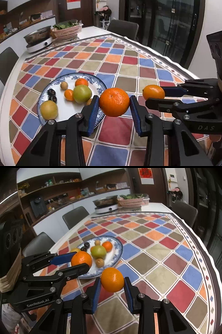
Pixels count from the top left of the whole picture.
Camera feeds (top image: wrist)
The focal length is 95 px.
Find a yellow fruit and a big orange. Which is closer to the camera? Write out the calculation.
Yellow fruit: at (48, 109), depth ~ 16.6 cm
Big orange: at (114, 102), depth ~ 10.9 cm
Compare the depths: 10.9 < 16.6
Closer: big orange
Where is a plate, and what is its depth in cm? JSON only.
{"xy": [99, 81], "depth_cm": 28.3}
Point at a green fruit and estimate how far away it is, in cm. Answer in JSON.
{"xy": [82, 93], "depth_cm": 21.0}
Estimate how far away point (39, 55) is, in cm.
48.1
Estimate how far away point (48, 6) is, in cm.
119.7
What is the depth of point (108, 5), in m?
1.830
